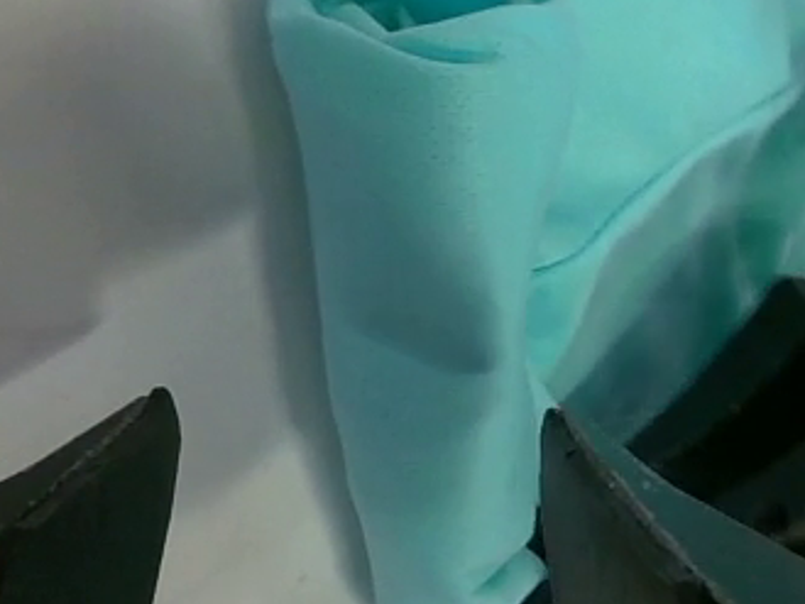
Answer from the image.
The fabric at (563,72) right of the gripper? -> Yes.
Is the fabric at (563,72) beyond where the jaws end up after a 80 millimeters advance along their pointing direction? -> No.
